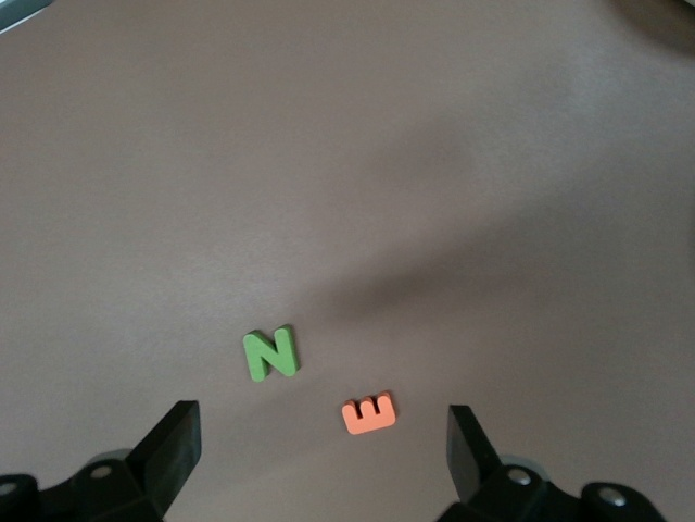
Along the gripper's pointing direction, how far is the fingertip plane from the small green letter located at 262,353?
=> 10.3 centimetres
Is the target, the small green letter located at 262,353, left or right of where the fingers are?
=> left
